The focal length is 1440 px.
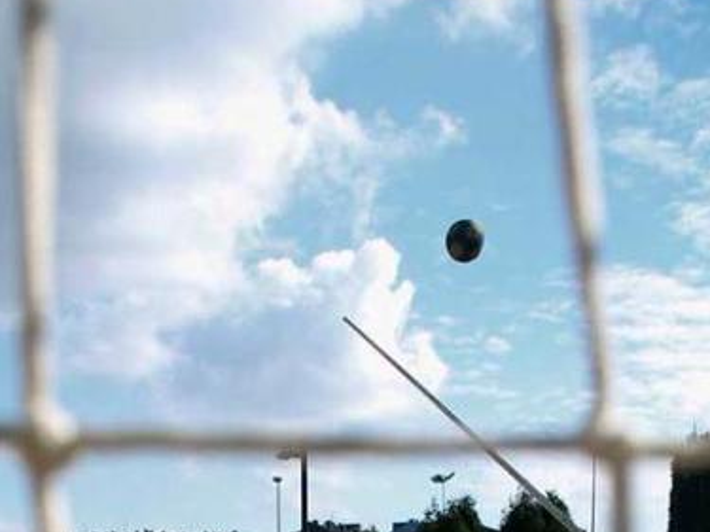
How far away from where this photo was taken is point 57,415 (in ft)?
5.92

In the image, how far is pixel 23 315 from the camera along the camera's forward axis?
1.77m

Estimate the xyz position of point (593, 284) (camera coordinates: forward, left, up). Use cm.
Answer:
(192, -32, -3)

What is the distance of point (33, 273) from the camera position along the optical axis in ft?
5.78

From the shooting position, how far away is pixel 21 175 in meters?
1.75

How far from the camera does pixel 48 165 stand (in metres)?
1.78

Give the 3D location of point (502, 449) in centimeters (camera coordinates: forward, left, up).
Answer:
(199, -20, -25)

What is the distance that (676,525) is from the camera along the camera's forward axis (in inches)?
1933

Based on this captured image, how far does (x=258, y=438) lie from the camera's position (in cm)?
182

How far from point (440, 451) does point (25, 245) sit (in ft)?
2.01

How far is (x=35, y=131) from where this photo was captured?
177 centimetres

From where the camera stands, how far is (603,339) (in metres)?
1.94

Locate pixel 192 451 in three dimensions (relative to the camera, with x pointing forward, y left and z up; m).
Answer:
(1.81, 0.21, -0.23)
